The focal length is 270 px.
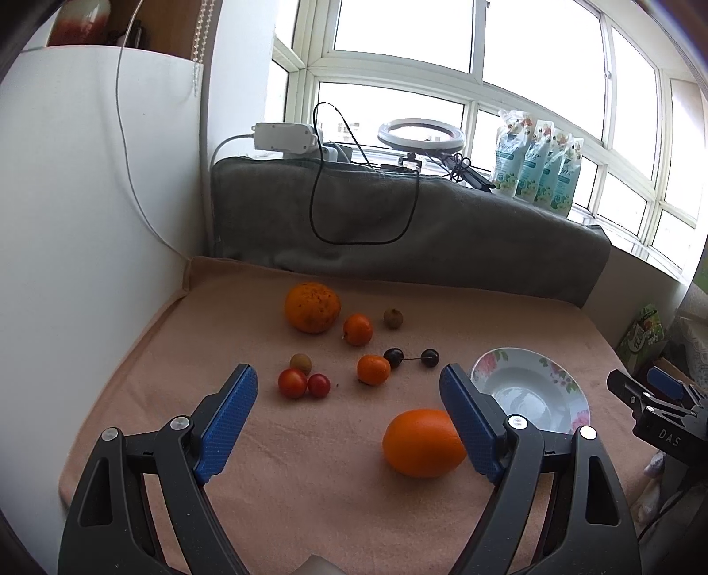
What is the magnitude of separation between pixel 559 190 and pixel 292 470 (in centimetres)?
80.5

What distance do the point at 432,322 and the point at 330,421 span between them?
22.9 centimetres

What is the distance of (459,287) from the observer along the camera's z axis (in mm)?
465

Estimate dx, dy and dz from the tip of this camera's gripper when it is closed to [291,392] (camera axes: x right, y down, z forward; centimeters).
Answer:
(-5.9, 6.6, 13.3)

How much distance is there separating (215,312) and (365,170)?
1.010 feet

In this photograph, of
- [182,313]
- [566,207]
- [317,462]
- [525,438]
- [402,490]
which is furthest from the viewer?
[566,207]

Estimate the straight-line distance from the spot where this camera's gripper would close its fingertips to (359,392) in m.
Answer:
0.175

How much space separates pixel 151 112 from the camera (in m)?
0.217

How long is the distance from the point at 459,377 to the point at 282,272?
0.394 metres

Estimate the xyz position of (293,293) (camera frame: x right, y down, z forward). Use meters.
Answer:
(-0.073, -0.001, 0.354)

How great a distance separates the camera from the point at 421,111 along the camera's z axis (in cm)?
96.3

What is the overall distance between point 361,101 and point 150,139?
1.003 metres

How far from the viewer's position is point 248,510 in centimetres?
15.9

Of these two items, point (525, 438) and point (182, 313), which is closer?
point (525, 438)

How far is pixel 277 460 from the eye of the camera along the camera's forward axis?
208 millimetres

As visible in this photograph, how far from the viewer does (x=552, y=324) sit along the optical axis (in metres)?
0.419

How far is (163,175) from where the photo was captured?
11.46 inches

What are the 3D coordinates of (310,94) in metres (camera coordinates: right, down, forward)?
(-0.159, -0.819, 0.895)

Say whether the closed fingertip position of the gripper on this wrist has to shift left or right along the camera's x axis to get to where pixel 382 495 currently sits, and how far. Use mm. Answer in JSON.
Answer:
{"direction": "right", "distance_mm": 29}

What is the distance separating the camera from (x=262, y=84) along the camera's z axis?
19.61 inches

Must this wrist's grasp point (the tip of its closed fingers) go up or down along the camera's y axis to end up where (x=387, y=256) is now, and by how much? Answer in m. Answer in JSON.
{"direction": "up", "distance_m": 0.093}

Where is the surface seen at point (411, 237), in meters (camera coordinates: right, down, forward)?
(0.097, -0.088, 0.413)

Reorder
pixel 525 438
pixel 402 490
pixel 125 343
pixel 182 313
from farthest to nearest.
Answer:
1. pixel 182 313
2. pixel 125 343
3. pixel 402 490
4. pixel 525 438

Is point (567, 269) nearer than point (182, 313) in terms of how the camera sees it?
No

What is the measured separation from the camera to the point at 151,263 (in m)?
0.306

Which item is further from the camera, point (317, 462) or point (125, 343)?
point (125, 343)

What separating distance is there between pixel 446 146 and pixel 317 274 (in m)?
0.457
